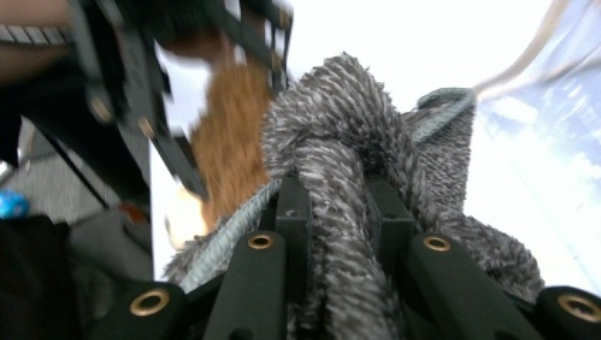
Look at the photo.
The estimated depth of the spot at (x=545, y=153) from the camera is 261 millimeters.
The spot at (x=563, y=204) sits 238 millimeters from the camera.
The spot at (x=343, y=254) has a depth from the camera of 74 millimeters.
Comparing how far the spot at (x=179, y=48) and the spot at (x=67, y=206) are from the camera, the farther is the spot at (x=67, y=206).
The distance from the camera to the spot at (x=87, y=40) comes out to 142 millimeters.
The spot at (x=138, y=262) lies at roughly 341 millimeters from the camera.
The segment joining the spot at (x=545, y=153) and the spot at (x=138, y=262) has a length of 414 millimeters.
